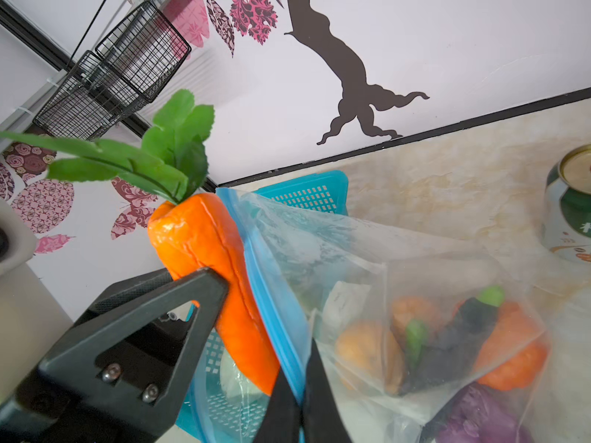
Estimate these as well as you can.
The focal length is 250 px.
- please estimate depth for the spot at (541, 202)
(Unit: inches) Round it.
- 12 inches
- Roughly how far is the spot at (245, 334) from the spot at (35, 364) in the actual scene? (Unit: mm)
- 92 millimetres
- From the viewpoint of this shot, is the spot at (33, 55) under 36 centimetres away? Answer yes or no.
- no
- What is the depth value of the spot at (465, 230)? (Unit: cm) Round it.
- 34 centimetres
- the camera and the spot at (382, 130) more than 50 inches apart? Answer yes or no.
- no
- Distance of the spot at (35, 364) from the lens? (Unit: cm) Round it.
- 12 centimetres
